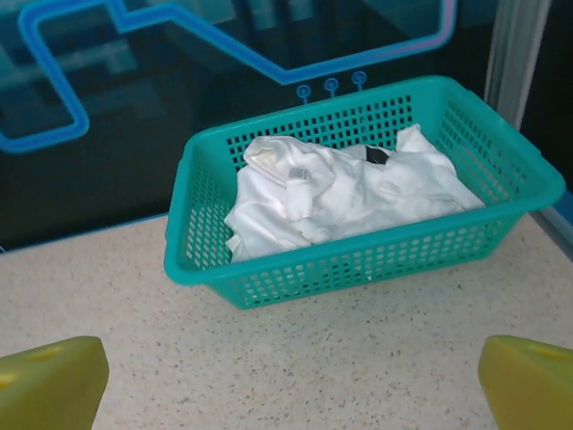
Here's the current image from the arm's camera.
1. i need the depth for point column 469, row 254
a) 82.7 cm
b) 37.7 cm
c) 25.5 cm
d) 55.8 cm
b
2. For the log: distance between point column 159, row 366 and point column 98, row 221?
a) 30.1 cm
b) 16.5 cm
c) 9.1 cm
a
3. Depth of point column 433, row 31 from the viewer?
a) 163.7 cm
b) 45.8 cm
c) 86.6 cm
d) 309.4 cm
b
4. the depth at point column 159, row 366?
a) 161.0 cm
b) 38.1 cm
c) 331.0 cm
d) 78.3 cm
b
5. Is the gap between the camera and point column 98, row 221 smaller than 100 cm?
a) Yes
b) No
a
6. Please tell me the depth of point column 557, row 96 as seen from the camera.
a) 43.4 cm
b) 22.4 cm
a
